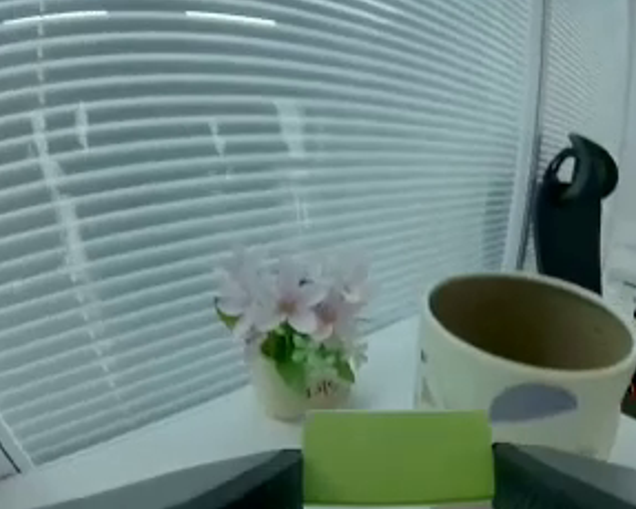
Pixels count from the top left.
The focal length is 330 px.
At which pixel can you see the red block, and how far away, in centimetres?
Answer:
The camera can't see the red block from here.
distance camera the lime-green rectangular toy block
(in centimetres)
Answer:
~8.0 cm
